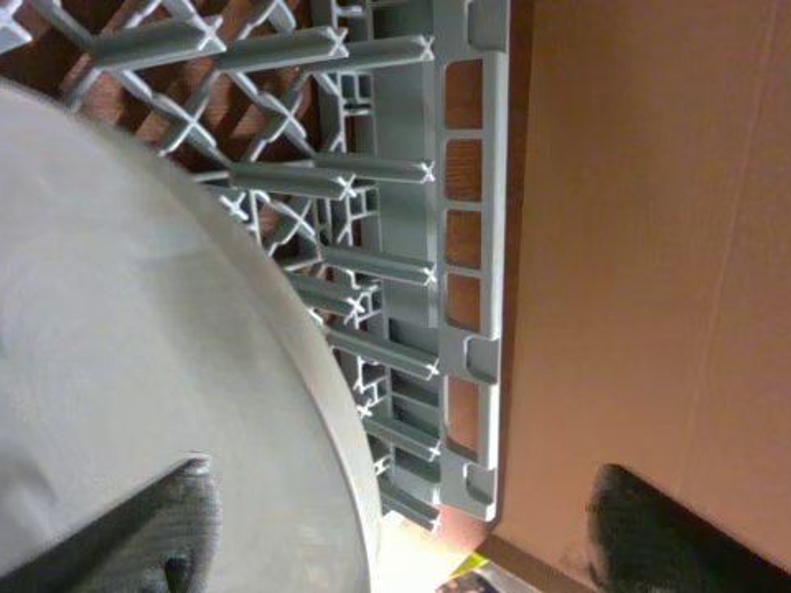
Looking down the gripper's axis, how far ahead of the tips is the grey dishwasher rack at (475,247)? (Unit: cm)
23cm
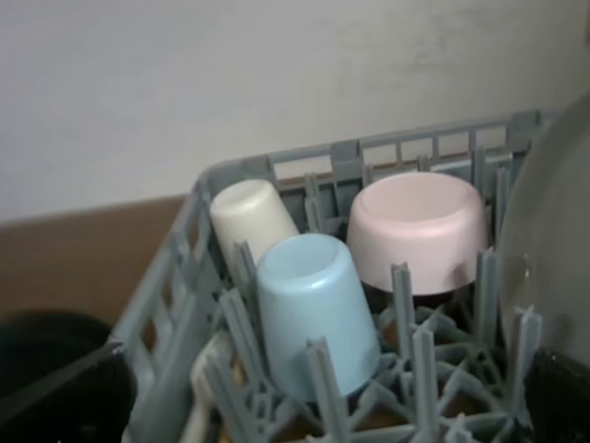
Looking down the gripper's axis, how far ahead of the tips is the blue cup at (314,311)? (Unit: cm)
11cm
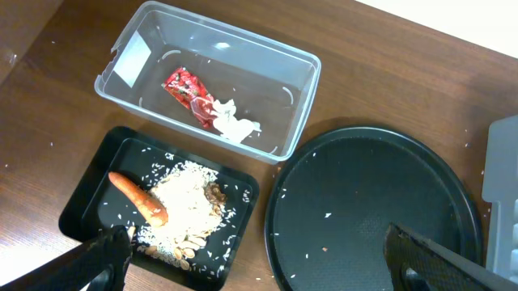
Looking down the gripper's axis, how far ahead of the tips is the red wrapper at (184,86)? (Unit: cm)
42cm
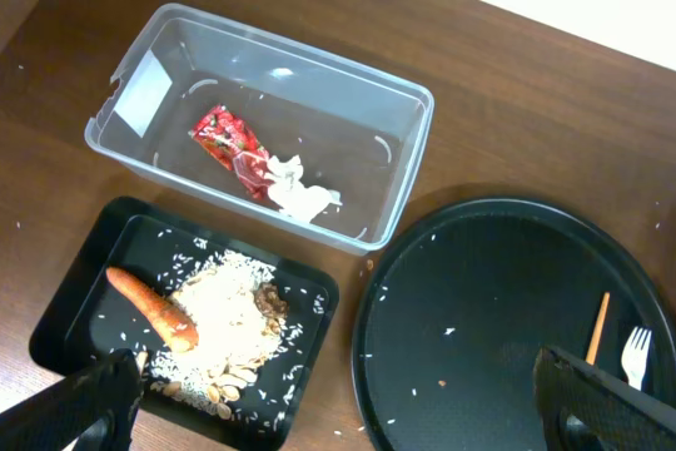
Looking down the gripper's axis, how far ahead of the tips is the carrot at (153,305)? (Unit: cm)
27cm
